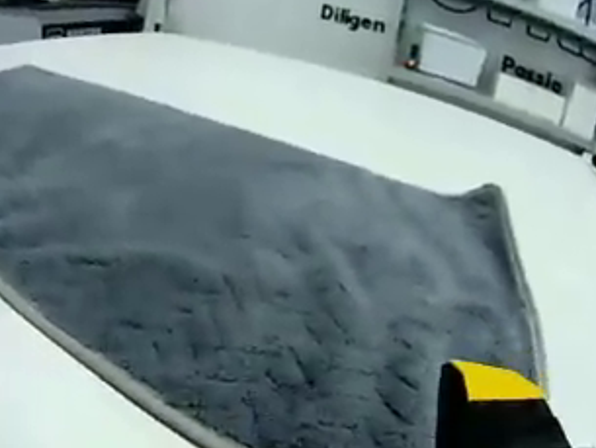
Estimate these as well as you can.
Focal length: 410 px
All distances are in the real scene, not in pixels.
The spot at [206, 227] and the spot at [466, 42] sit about 231.9 cm from each other.
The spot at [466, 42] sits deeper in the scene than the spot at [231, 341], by 188.7 cm.
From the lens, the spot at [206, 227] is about 26.6 cm away.
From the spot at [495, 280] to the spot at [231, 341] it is 19.9 cm.
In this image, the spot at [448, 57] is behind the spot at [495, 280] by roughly 186.5 cm.
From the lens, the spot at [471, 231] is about 35.0 cm away.
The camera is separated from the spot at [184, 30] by 276.1 cm.
